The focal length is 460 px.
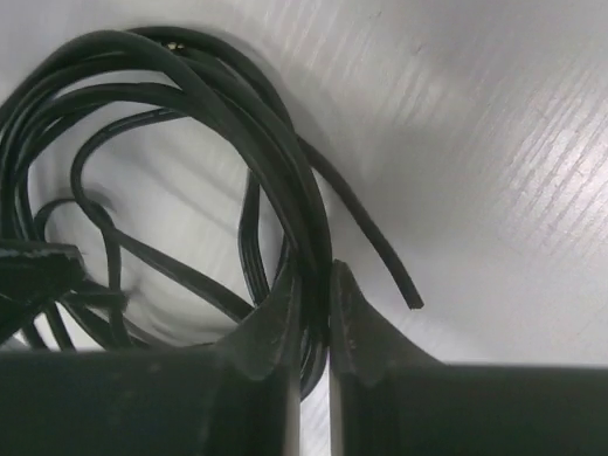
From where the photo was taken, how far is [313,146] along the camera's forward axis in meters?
0.153

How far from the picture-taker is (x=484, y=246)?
145mm

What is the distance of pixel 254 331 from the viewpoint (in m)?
0.090

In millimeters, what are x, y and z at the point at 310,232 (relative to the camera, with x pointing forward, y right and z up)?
(136, 2, -1)

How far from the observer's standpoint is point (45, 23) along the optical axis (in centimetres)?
17.3

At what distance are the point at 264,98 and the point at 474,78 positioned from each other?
64 millimetres

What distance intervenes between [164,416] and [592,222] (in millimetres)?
139

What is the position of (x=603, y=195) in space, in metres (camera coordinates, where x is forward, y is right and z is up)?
(0.129, 0.087, 0.009)

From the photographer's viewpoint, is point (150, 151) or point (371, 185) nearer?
point (371, 185)

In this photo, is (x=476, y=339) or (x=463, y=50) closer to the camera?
(x=463, y=50)

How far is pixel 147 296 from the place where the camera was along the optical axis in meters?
0.197

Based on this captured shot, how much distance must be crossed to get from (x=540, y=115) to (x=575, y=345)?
2.97 inches

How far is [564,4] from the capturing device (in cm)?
11.8

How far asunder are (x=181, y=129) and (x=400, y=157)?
80 millimetres

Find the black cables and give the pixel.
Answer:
(178, 68)

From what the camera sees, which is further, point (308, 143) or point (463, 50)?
point (308, 143)

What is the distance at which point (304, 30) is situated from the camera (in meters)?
0.143

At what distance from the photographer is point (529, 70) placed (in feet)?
0.412
